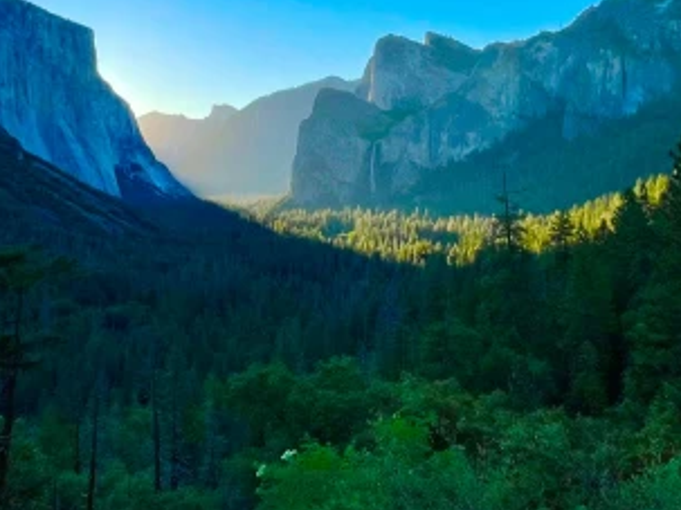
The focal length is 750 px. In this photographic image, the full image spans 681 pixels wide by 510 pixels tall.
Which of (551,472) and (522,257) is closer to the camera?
(551,472)

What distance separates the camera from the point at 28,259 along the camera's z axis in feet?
35.9

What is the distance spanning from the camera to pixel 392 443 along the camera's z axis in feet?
51.4

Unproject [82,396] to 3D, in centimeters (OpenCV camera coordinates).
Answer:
(-2436, 1290, 7366)

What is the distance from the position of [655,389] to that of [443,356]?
50.6ft

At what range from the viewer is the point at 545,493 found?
894cm

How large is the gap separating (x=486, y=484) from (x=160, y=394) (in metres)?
53.7

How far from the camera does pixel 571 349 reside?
101 feet

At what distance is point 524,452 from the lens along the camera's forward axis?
10267 mm

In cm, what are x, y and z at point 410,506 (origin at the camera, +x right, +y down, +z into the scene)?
(62, 217, 696)

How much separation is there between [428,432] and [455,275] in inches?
2222

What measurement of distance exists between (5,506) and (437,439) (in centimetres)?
1225

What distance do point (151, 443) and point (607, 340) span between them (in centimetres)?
3555

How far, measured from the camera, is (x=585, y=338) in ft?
99.7

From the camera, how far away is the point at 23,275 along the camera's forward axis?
10.7 metres

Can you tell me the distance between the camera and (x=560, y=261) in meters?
46.4

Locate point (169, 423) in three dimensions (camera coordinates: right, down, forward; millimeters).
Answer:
(-12921, 12409, 59364)

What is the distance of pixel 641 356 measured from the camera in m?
22.5

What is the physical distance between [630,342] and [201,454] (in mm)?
32313
